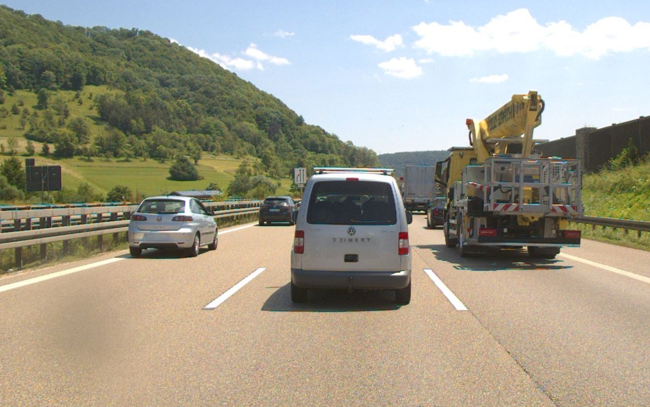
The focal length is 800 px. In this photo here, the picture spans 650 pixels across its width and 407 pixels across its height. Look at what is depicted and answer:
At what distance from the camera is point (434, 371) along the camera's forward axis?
22.8 feet

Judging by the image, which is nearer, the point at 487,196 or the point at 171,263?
the point at 171,263

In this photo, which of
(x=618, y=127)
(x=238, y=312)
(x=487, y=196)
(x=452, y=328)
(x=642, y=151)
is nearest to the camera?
(x=452, y=328)

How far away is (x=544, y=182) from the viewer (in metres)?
17.2

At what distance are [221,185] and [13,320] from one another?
34.7 meters

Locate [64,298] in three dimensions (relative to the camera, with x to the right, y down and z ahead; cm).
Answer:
(-378, 131, 1187)

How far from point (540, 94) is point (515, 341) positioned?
1061cm

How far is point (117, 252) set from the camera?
72.0 feet

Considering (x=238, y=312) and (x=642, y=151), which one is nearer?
(x=238, y=312)

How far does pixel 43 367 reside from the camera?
722 centimetres

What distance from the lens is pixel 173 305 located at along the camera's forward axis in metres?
11.2

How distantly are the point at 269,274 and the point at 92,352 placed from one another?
7.78m

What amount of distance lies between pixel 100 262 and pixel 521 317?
11.0m

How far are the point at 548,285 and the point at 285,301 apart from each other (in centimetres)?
481

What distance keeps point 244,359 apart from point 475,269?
32.4 feet

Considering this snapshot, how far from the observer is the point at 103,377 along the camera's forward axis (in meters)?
6.88

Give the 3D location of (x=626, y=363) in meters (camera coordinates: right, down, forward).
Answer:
(2.78, 1.41, 7.22)

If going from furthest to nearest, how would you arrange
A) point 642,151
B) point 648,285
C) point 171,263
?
1. point 642,151
2. point 171,263
3. point 648,285

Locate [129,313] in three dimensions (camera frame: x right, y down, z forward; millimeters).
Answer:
(-2516, 1356, 10493)

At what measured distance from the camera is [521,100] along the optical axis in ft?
58.8

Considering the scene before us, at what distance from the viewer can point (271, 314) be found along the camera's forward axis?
1023 cm

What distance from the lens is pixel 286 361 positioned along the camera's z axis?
24.4 ft

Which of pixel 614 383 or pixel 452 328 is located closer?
pixel 614 383
